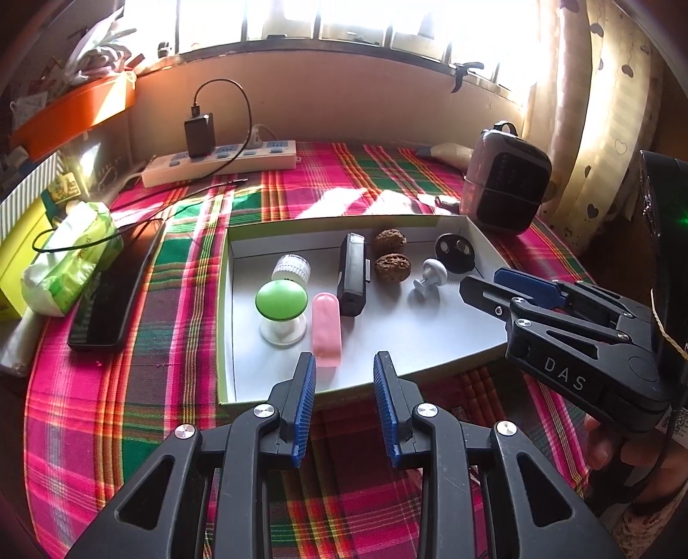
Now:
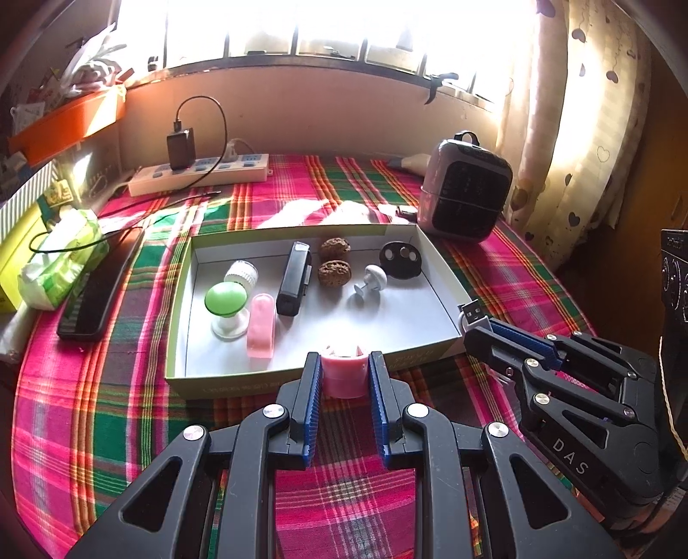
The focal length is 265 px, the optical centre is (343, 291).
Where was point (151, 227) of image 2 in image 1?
[172, 219]
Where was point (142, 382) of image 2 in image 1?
[178, 401]
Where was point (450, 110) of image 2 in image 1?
[475, 99]
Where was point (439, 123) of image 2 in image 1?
[465, 112]
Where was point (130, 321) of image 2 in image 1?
[156, 327]
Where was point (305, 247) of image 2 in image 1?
[361, 239]
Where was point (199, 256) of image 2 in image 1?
[236, 250]
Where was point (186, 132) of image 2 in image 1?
[206, 117]
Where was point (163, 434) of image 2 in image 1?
hidden
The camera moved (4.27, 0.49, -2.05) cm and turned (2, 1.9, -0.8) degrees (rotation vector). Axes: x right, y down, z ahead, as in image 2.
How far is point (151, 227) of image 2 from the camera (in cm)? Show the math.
Match in image 1: (172, 219)
Lens distortion: too large to triangulate
Estimated depth: about 27.4 cm
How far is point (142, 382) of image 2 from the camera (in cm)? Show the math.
Match in image 1: (178, 401)
Lens distortion: too large to triangulate
Estimated depth: about 15.3 cm
